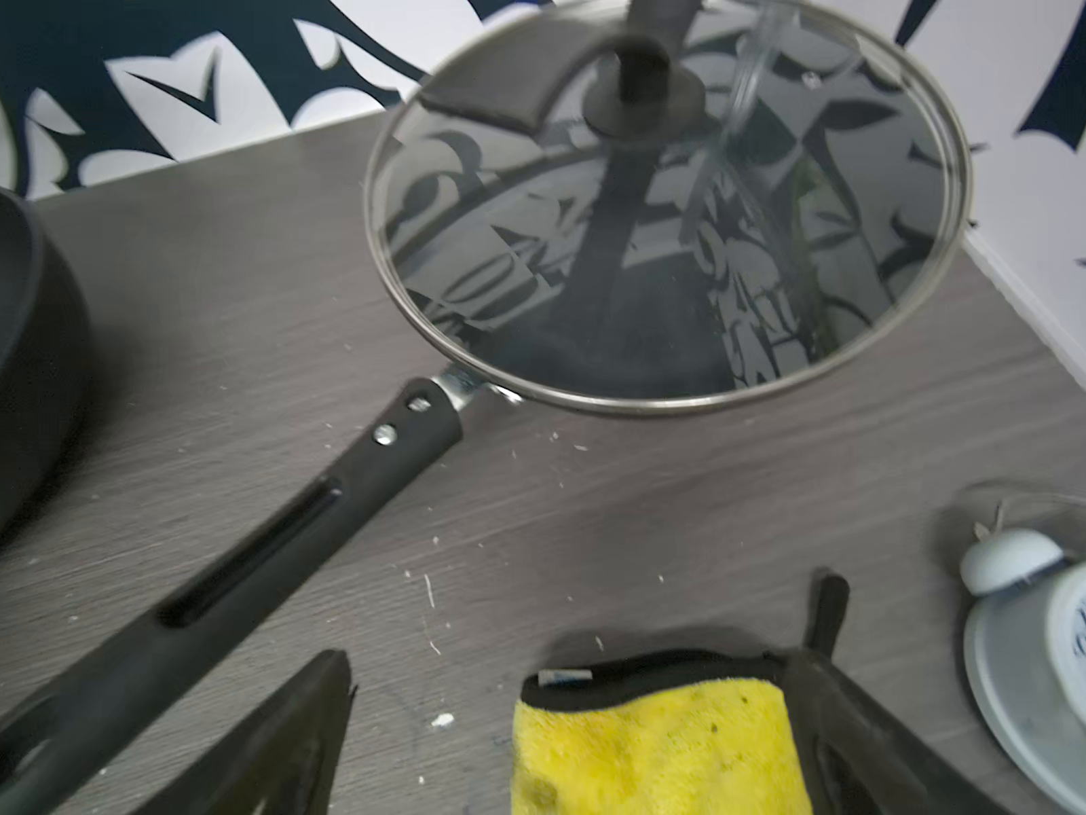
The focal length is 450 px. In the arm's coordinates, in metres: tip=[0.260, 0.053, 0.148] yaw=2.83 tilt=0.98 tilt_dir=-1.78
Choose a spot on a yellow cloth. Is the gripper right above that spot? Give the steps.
Yellow cloth: pixel (656, 749)
Spot straight below the gripper: (622, 676)
Offset right in the image ≈ 0.013 m
Offset up in the image ≈ -0.024 m
Image right, in the arm's axes = (cos(yaw), sin(yaw)) = (cos(2.83), sin(2.83)) = (-0.952, 0.307)
Image up, in the arm's axes = (-sin(yaw), cos(yaw)) = (-0.307, -0.952)
Move = offset right × image right + offset up × image up = 0.013 × (-0.952, 0.307) + (-0.024) × (-0.307, -0.952) = (-0.005, 0.027) m
New position = tip + move = (0.260, 0.053) + (-0.005, 0.027) = (0.255, 0.080) m
Length of the move = √((-0.005)² + 0.027²) = 0.027 m
Lined up (within 0.02 m)? 0.027 ≥ 0.02, so no
